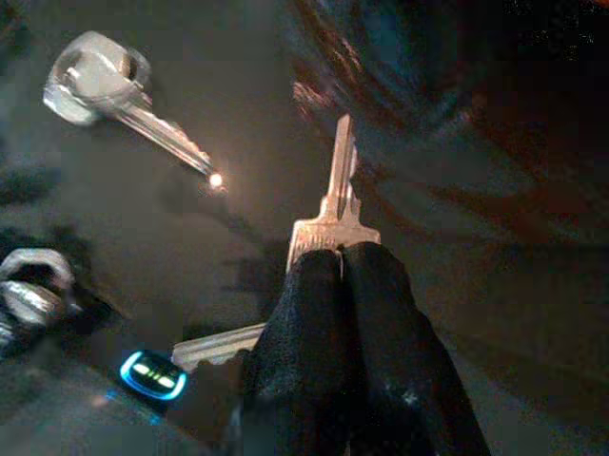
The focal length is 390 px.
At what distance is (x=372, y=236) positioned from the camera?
0.375 feet

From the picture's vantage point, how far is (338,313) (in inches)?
2.63

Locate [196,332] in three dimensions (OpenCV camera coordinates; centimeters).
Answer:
(-3.5, 3.5, 12.5)

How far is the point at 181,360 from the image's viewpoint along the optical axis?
0.100 m

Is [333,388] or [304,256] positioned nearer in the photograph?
[333,388]

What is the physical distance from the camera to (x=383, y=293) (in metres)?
0.069

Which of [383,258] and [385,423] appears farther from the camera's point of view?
[383,258]

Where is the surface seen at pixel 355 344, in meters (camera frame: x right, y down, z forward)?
(0.009, 0.020, 0.063)

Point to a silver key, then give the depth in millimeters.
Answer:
(332, 204), 109 millimeters

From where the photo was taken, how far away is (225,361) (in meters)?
0.108

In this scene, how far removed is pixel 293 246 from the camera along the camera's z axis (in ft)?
0.342

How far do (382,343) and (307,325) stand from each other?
0.48 inches

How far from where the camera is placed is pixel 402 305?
0.068 metres

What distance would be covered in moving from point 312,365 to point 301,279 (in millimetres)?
20

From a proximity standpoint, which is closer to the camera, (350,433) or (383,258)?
(350,433)

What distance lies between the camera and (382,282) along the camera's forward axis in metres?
0.072
